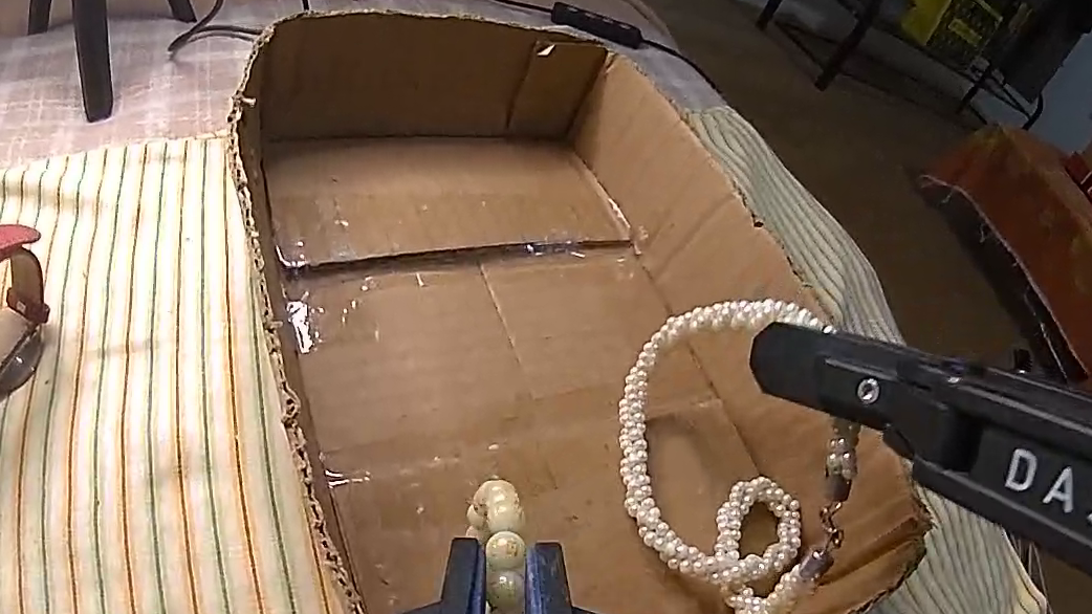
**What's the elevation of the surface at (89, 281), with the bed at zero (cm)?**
0.0 cm

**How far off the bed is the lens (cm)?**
18.4 cm

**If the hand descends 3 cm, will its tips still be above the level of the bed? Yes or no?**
yes

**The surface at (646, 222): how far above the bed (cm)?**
1.8 cm

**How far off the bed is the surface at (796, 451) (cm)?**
2.5 cm

